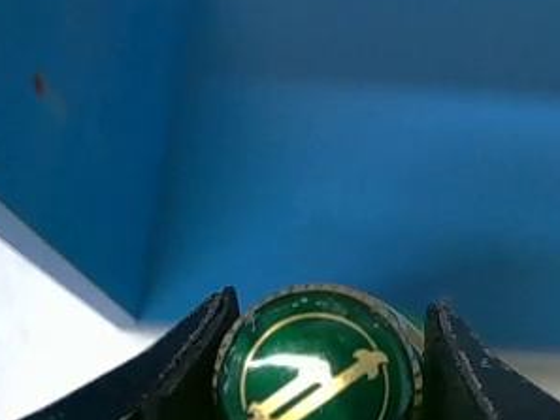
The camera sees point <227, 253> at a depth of 31 cm.
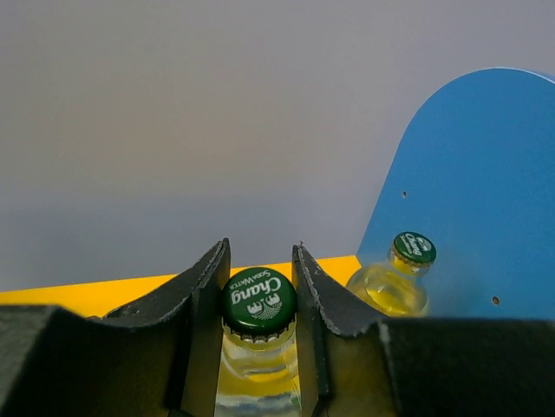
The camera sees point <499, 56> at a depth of 41 cm.
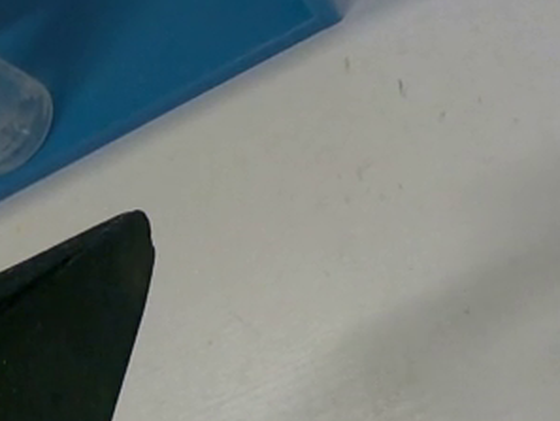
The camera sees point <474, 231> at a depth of 33 cm.
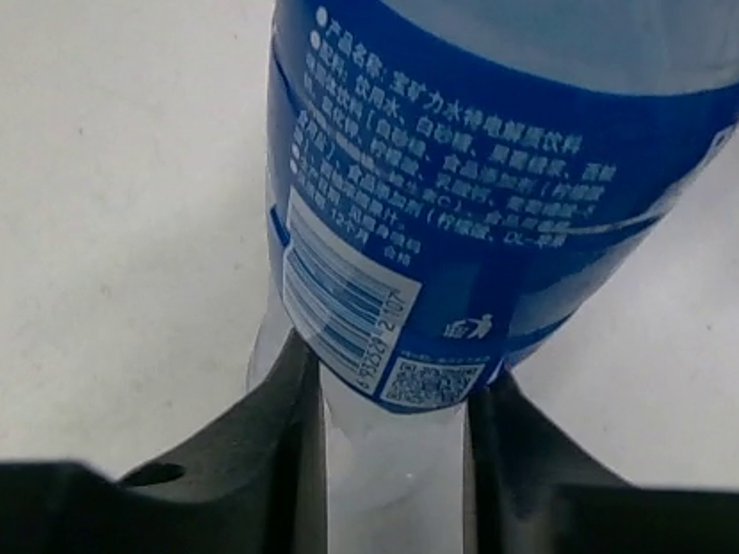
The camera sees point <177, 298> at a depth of 22 cm.
